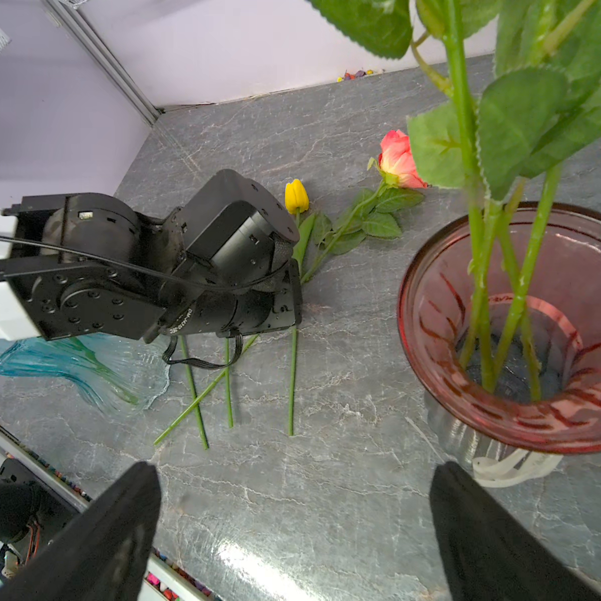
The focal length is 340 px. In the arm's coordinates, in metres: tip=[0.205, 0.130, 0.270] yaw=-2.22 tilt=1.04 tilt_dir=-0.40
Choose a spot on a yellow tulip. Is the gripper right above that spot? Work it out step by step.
Yellow tulip: pixel (297, 199)
Spot straight below the gripper: (404, 496)
Offset right in the image ≈ -0.091 m
Offset up in the image ≈ 0.341 m
Image right, in the arm's axes = (cos(yaw), sin(yaw)) = (cos(-2.22), sin(-2.22)) = (-0.605, -0.797)
Image up, in the arm's axes = (-sin(yaw), cos(yaw)) = (0.797, -0.605)
Move = offset right · image right + offset up · image up = -0.091 · (-0.605, -0.797) + 0.341 · (0.797, -0.605) = (0.327, -0.134) m
New position = tip + move = (0.205, 0.130) + (0.327, -0.134) = (0.532, -0.004) m
Length of the move = √(0.327² + (-0.134)²) = 0.353 m
Lined up (within 0.02 m)? 0.353 ≥ 0.02, so no
